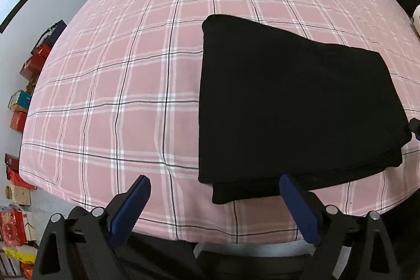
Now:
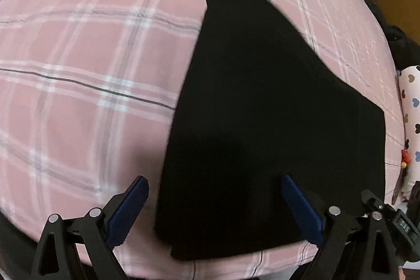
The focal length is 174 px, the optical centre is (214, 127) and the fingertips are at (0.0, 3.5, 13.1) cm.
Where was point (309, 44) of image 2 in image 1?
[296, 30]
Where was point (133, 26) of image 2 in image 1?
[166, 61]
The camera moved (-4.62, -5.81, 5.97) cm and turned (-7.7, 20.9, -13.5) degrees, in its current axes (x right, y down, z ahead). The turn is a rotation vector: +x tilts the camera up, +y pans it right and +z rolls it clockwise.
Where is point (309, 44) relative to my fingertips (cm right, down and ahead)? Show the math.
Same point in image 1: (296, 30)
Lens distortion: too large to triangulate
Depth by eye: about 21.2 cm
Right of the camera: about 14.4 cm
Down from the camera: about -12.6 cm
From the fingertips = (right, down, depth) - fingertips = (14.4, -12.6, 21.2) - (0.0, 3.5, 13.1) = (14.4, -16.1, 8.1) cm
Between the fingers? no
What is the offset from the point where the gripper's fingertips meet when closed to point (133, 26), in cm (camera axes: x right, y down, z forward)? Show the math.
Same point in image 1: (166, 61)
Lens distortion: too large to triangulate
Depth by eye: about 13.9 cm
Right of the camera: about -8.0 cm
Down from the camera: about -10.2 cm
From the fingertips = (right, down, depth) - fingertips = (-8.0, -10.2, 13.9) - (0.0, 3.5, 13.1) = (-8.0, -13.7, 0.8) cm
Between the fingers? no
